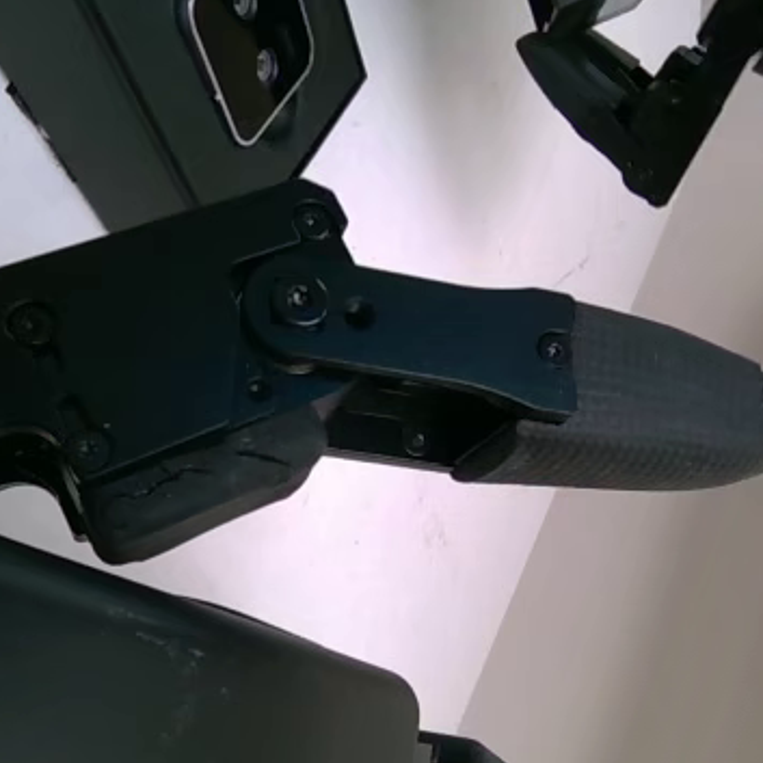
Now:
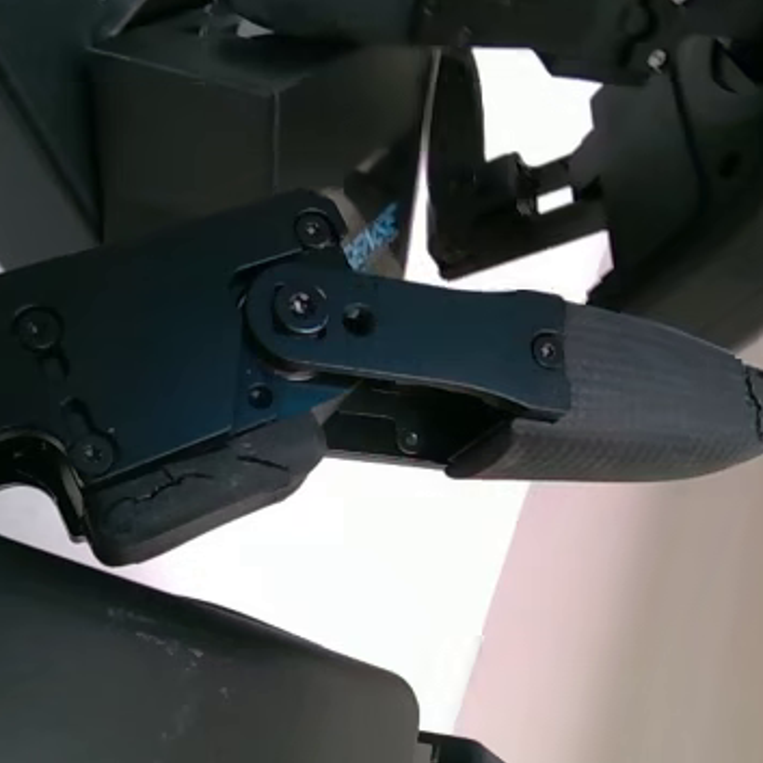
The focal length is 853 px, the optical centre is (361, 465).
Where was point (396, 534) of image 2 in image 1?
[439, 508]
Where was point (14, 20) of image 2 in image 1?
out of view
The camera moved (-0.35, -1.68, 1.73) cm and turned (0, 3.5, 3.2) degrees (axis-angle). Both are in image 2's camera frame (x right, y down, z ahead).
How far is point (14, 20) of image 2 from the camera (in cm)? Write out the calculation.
Same point in image 1: out of view, so can't triangulate
Estimated depth ≈ 14.1 cm
